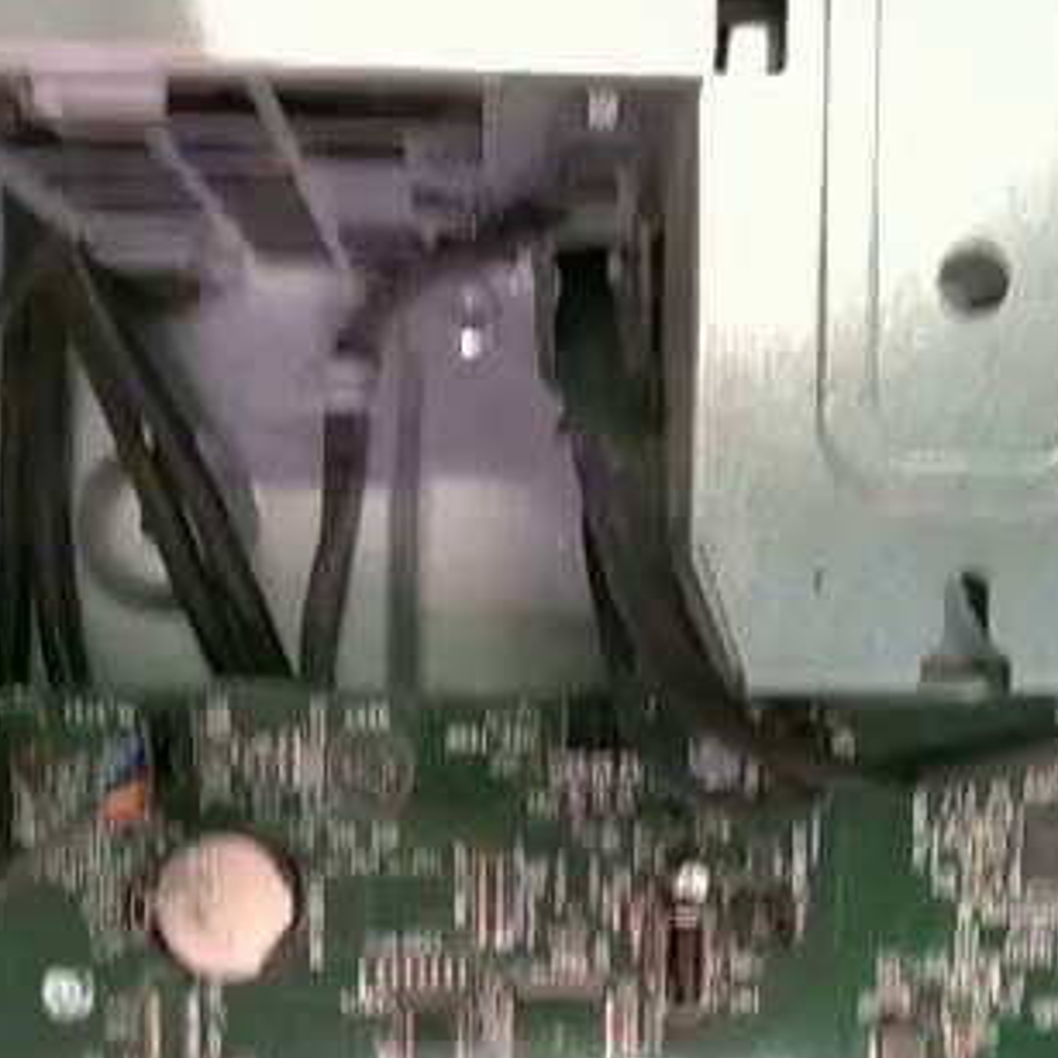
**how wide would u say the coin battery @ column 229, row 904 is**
2.0 cm

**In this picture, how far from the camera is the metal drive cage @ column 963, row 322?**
11.8 cm

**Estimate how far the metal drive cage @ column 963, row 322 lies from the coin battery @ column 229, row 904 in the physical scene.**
12.9 cm

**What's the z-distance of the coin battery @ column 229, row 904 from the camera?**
19.4 cm

